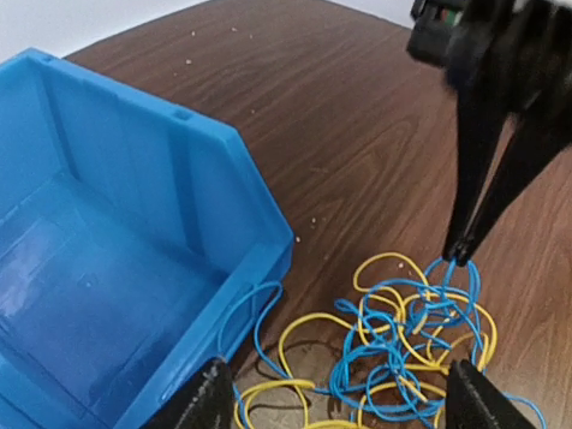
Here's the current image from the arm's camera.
The remaining forward travel before the fingers are even with the blue bin near (112,216) is 16.8 centimetres.
I need to move sideways to line up with the blue bin near (112,216), and the move is 16.9 centimetres to the left.
